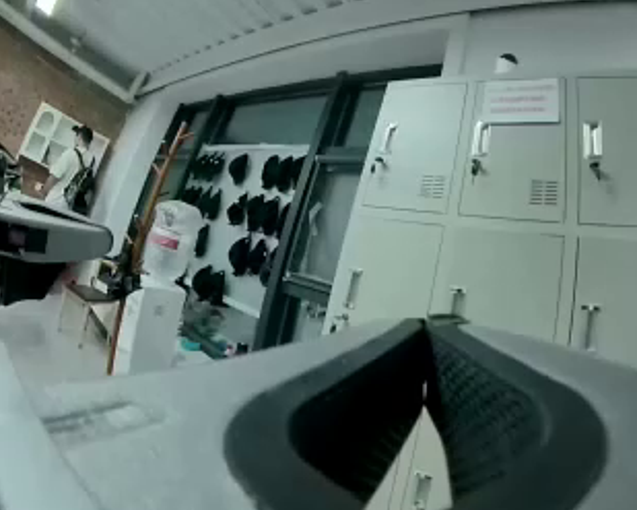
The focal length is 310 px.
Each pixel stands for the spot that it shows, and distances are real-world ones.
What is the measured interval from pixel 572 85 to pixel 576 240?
1.410 ft

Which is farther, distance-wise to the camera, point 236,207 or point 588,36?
point 236,207

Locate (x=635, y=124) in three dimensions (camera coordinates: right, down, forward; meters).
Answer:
(0.732, -0.265, 0.433)

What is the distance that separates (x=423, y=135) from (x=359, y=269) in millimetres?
424

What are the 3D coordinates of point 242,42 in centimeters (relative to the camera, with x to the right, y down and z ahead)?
(-81.4, -183.2, 248.8)

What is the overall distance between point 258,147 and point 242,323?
137.9cm

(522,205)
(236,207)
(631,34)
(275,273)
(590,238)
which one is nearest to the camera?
(590,238)

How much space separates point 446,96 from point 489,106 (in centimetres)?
14.8

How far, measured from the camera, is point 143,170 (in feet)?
12.252

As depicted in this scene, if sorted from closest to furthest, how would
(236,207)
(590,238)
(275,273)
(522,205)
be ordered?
1. (590,238)
2. (522,205)
3. (275,273)
4. (236,207)

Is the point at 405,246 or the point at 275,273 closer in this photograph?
the point at 405,246

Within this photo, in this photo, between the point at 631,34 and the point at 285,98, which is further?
the point at 285,98

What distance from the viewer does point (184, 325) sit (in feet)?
9.503

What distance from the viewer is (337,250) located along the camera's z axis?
1.906 metres

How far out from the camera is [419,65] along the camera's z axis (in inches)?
67.31

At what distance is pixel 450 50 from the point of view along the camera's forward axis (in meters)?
1.259

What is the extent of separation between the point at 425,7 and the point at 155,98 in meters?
3.725

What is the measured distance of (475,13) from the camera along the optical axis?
1.227 m

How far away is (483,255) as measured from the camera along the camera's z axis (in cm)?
66.1

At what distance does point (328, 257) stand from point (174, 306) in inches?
38.88

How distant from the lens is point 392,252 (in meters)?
0.814

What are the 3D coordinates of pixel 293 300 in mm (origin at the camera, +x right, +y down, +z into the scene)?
(-161, 291, 2142)

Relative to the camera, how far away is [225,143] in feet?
10.223
